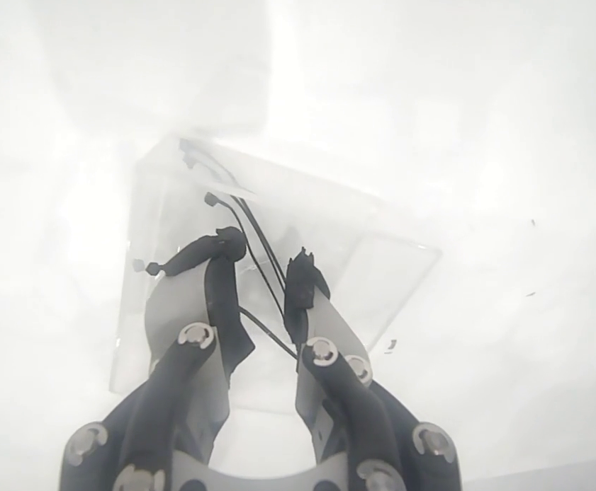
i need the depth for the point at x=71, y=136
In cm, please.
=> 10.9 cm
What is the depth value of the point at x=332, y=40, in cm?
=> 11.3 cm
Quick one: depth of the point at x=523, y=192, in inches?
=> 6.1 in
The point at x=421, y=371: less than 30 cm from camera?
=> yes
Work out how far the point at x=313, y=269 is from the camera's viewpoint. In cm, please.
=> 12.7 cm
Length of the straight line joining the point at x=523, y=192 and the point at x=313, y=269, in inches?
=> 4.0 in
